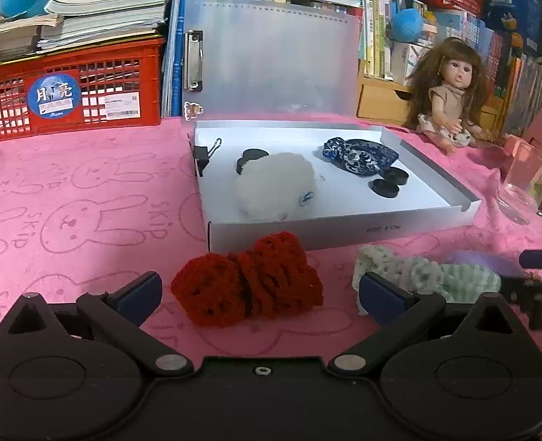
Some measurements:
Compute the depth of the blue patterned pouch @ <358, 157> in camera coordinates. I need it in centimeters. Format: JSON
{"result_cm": 35.3}

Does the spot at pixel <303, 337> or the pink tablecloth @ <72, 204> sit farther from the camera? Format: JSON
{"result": "pink tablecloth @ <72, 204>"}

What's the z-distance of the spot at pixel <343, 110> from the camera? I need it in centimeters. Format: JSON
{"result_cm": 54.3}

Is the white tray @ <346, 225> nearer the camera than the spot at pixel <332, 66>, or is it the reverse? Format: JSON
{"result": "white tray @ <346, 225>"}

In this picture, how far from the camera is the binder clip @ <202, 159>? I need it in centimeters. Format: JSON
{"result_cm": 29.4}

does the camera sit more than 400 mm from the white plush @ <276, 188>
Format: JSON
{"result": false}

